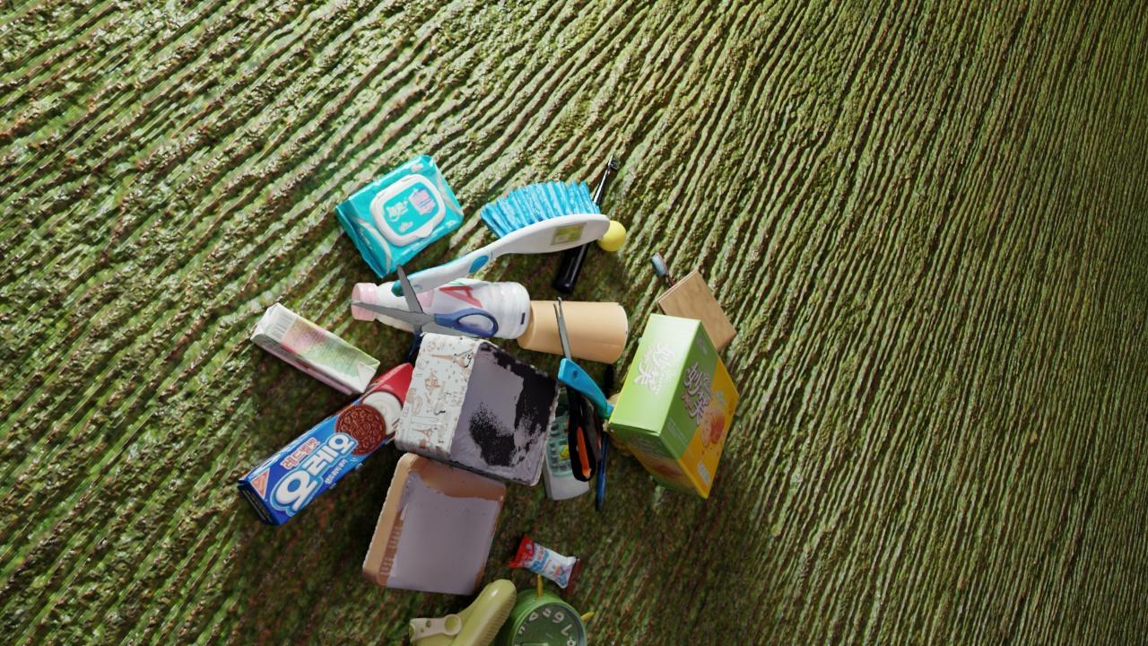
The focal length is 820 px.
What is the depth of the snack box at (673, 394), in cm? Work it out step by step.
Opposite edges: (701, 323), (653, 476)
Physical span across the line of sight: about 20.2 cm
Span in pixels = sqrt((701 - 653)^2 + (476 - 323)^2) = 160 px
Distance = focal length * physical span / span in pixels = 820 * 20.2 / 160 = 103.5 cm
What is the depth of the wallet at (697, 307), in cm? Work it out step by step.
Opposite edges: (674, 284), (723, 349)
Physical span across the line of sight: about 11.2 cm
Span in pixels = sqrt((723 - 674)^2 + (349 - 284)^2) = 81 px
Distance = focal length * physical span / span in pixels = 820 * 11.2 / 81 = 113.4 cm
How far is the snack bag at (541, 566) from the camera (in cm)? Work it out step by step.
Opposite edges: (516, 550), (578, 577)
Physical span across the line of sight: about 8.1 cm
Span in pixels = sqrt((578 - 516)^2 + (577 - 550)^2) = 68 px
Distance = focal length * physical span / span in pixels = 820 * 8.1 / 68 = 97.7 cm
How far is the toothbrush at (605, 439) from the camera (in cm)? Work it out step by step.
Opposite edges: (610, 365), (597, 511)
Physical span across the line of sight: about 18.9 cm
Span in pixels = sqrt((610 - 597)^2 + (511 - 365)^2) = 147 px
Distance = focal length * physical span / span in pixels = 820 * 18.9 / 147 = 105.4 cm
